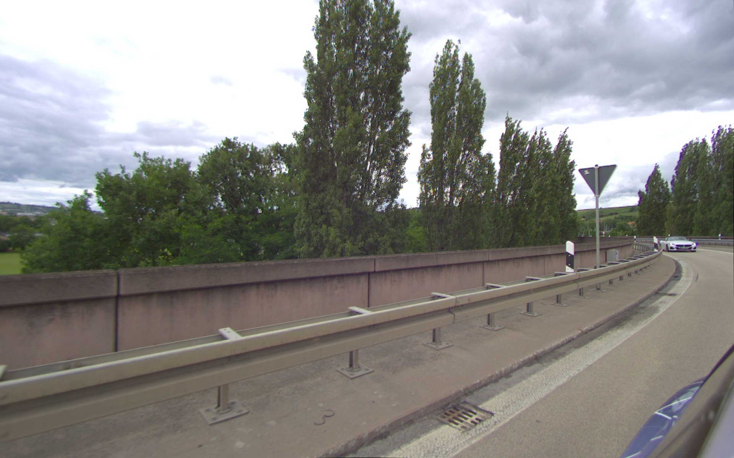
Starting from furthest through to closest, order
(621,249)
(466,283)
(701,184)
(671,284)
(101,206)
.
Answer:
(701,184)
(101,206)
(621,249)
(671,284)
(466,283)

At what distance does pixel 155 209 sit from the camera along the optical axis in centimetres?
2260

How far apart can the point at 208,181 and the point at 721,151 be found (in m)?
72.6

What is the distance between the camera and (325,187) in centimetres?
1841

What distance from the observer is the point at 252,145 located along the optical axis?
97.8 feet

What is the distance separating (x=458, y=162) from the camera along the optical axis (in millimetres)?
26699

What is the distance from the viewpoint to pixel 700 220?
58602mm

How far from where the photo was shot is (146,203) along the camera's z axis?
21.9 meters

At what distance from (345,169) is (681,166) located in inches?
3023

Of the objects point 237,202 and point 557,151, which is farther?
point 557,151

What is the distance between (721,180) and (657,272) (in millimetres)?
62020

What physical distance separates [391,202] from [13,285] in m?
17.6

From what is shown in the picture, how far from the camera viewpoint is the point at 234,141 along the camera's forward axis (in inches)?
1220

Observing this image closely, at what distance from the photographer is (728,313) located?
6.96 m

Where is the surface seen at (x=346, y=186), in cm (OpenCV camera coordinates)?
(-76, -177, 1820)

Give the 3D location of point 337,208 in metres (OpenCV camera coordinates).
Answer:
(-1.12, -0.74, 17.48)

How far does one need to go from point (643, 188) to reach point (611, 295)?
84588 mm

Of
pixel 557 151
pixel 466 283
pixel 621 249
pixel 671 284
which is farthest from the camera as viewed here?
pixel 557 151

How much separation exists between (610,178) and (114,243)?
26.1 metres

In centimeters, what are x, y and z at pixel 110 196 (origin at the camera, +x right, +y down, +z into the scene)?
(-1442, -155, 2175)

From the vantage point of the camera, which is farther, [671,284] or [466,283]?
[671,284]

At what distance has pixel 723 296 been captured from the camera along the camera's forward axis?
28.8 ft
